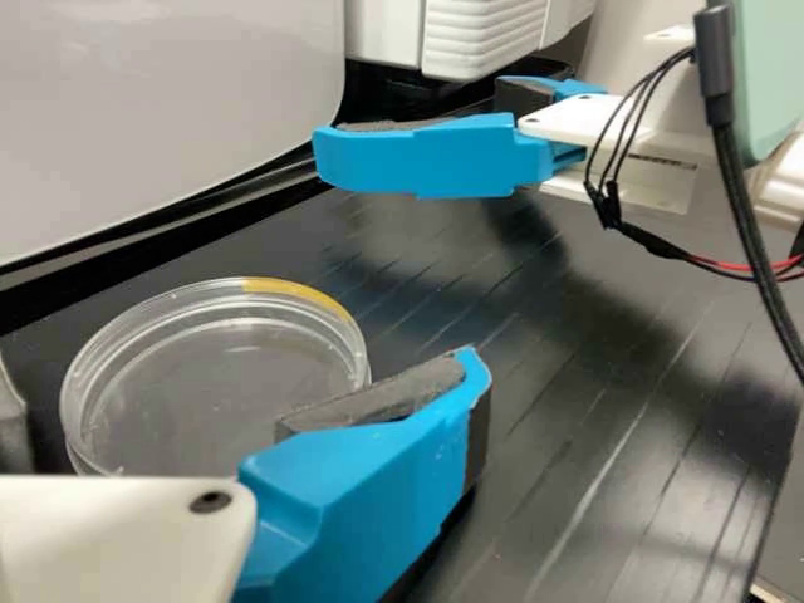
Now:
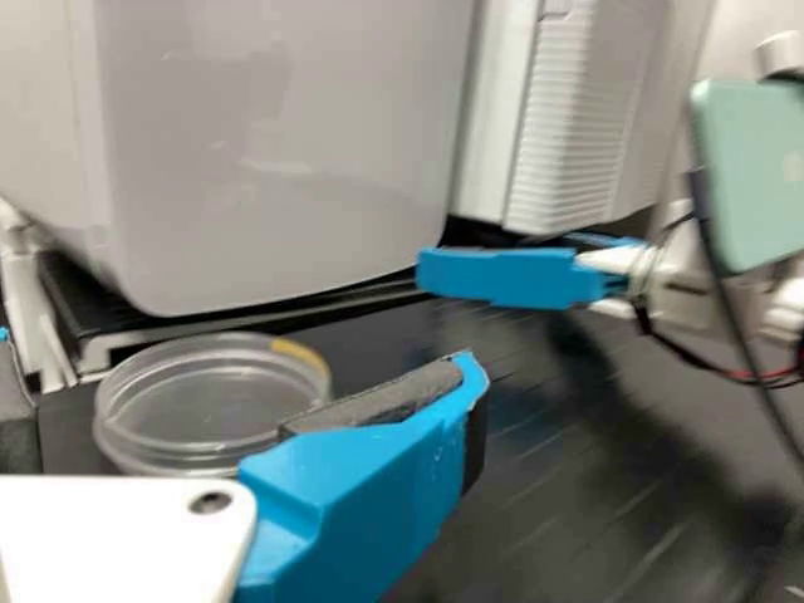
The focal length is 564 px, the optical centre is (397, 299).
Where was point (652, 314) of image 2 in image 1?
[619, 200]
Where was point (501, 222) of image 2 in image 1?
[417, 67]
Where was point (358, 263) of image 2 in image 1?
[239, 147]
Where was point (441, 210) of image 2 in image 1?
[340, 56]
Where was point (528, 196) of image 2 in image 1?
[448, 28]
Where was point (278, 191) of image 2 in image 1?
[93, 66]
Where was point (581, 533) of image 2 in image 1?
[547, 522]
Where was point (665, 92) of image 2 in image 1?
out of view
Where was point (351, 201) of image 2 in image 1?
[210, 64]
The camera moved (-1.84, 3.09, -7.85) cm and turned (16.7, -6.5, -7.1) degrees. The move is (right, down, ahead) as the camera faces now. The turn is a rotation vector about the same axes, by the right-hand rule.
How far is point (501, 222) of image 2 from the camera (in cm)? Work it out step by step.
In image 1: (417, 67)
Lens distortion: small
Corrected for the turn = (417, 67) rotated by (-16.7, 6.5, 7.1) degrees = (495, 249)
Disparity in y = 249 - 222 = 27 px
Pixels from centre = 249 - 299 = -50 px
Depth = (focal length × move down - pixels from centre × move ahead) / disparity = (564 × 3.09 - (-50) × (-7.85)) / 27 = (1742.76 - 392.5) / 27 = 1350.26 / 27 = 50.0 cm
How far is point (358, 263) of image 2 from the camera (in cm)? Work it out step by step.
In image 1: (239, 147)
Lens distortion: small
Corrected for the turn = (239, 147) rotated by (-16.7, 6.5, 7.1) degrees = (320, 303)
Disparity in y = 303 - 263 = 40 px
Pixels from centre = 303 - 299 = 4 px
Depth = (focal length × move down - pixels from centre × move ahead) / disparity = (564 × 3.09 - 4 × (-7.85)) / 40 = (1742.76 - (-31.4)) / 40 = 1774.16 / 40 = 44.4 cm
